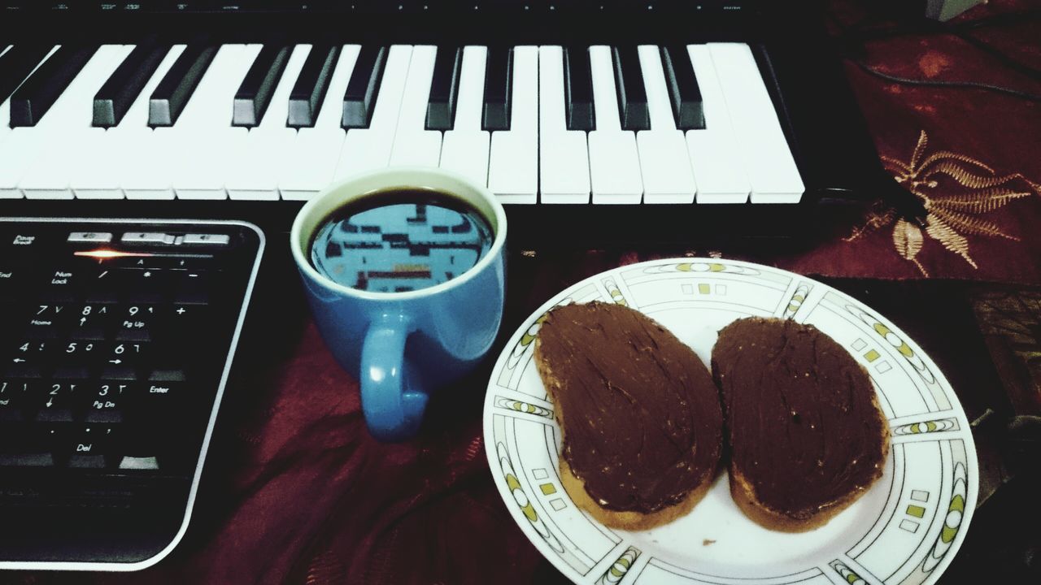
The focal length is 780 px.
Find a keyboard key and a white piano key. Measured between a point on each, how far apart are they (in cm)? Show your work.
Keyboard key: pixel (610, 140), depth ≈ 35.9 cm
White piano key: pixel (755, 126), depth ≈ 36.3 cm
Offset in the image plane ≈ 6.8 cm
Depth offset = 36.3 − 35.9 = 0.4 cm
Straight-line distance = √(offset in the image plane² + depth offset²) = √(6.8² + 0.4²) = 6.8 cm
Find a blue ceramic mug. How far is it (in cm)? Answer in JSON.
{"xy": [404, 319], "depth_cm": 26.5}
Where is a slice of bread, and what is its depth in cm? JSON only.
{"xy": [629, 414], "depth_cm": 27.9}
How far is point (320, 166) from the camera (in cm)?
34.9
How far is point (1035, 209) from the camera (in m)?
0.373
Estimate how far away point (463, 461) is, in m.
0.296
